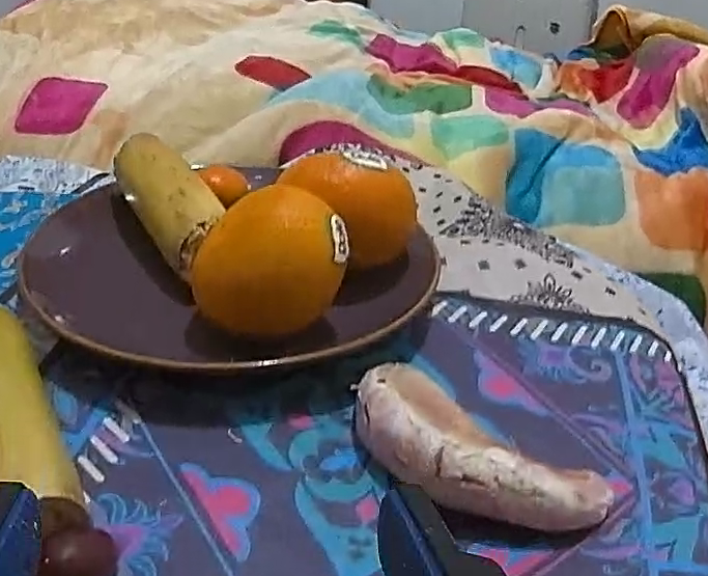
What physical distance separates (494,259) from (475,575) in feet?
0.818

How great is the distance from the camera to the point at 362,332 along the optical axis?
0.247 m

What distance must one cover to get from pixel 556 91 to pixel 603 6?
3.694 feet

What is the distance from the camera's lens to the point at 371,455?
0.710ft

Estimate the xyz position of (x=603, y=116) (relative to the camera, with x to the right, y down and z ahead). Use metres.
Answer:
(0.378, -0.251, 0.877)

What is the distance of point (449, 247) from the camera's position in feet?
1.091

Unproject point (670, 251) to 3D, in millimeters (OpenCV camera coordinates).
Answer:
(276, -35, 506)

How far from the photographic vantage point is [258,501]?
0.628ft

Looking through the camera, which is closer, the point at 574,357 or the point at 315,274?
the point at 315,274

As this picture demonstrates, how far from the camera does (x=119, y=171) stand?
31.8 cm

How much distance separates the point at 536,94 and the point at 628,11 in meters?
0.271

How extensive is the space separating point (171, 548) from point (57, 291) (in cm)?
13.8

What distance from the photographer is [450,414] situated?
21.8 centimetres

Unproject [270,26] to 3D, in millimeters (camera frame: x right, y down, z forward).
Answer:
(-104, -371, 854)

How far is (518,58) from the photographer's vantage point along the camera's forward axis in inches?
40.33

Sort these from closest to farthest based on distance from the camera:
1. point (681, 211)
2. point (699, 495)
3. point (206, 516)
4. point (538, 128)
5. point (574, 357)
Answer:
point (206, 516), point (699, 495), point (574, 357), point (681, 211), point (538, 128)

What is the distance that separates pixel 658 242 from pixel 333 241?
39.3 centimetres

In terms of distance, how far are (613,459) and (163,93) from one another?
52.5cm

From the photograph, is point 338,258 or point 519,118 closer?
point 338,258

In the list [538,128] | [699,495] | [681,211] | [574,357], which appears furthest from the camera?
[538,128]

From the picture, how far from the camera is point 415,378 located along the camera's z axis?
23.6cm

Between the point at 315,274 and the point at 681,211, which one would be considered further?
the point at 681,211

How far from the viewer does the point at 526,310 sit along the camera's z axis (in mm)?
301
